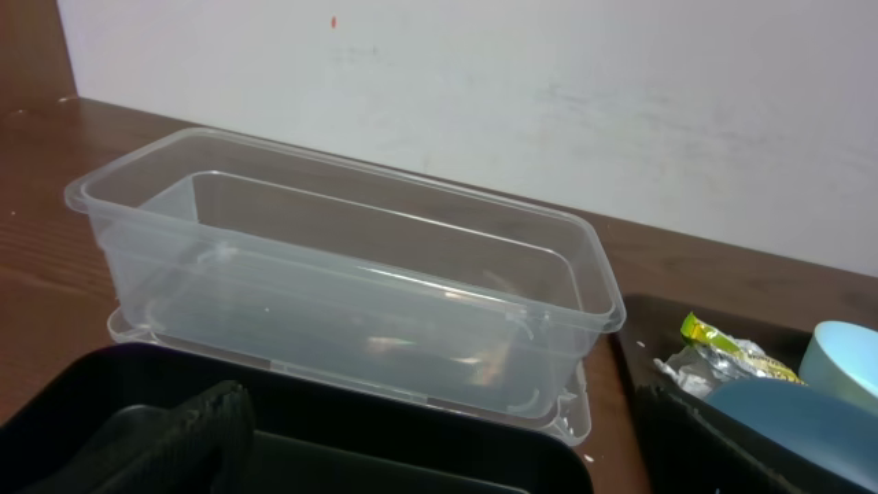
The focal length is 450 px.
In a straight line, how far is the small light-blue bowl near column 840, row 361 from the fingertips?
39cm
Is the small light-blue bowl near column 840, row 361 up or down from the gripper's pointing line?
down
